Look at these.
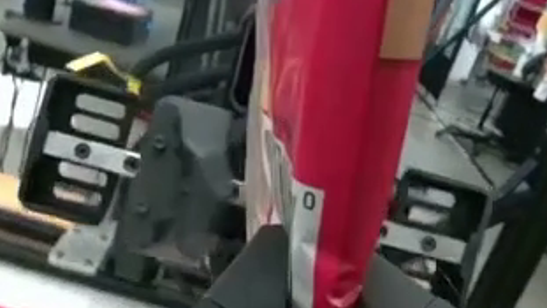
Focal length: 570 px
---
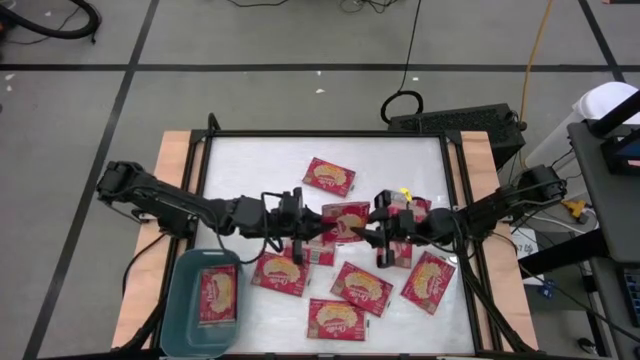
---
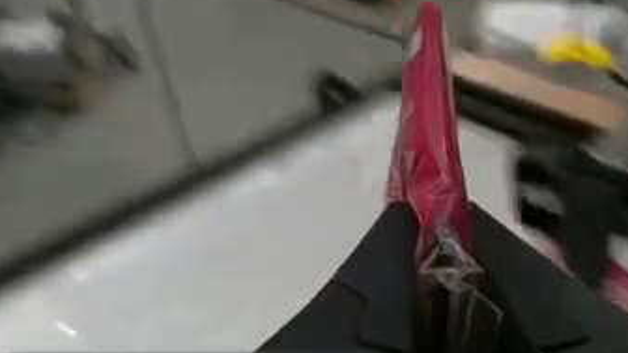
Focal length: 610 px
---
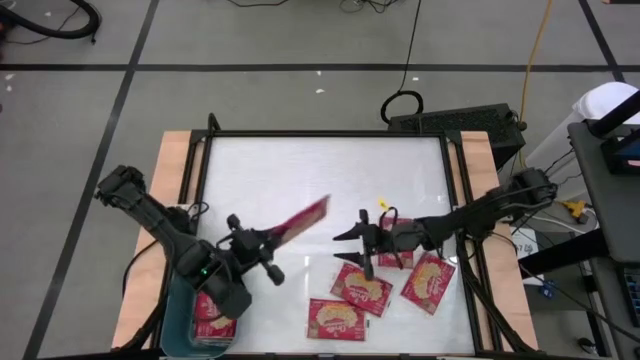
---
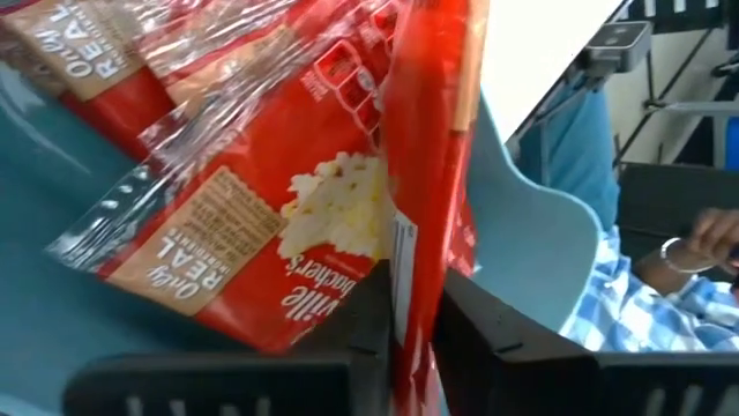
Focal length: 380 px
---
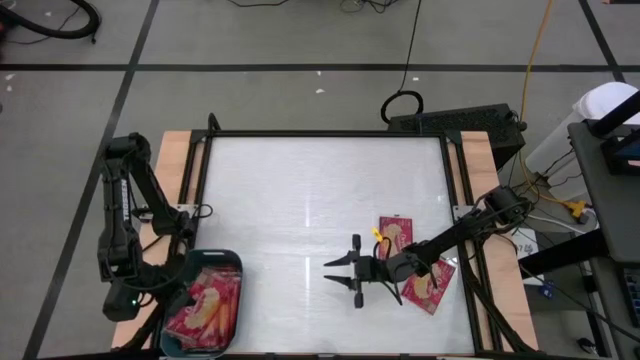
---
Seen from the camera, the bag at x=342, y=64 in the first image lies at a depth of 2.6 in.
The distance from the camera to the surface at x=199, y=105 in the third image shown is 108.3 in.
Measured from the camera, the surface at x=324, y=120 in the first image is 2.7 in away.
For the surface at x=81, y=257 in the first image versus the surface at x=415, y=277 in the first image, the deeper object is the surface at x=81, y=257 in the first image.
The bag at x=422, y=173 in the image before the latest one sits 3.0 in from the camera.
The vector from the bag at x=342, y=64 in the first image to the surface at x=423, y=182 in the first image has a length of 6.8 in.
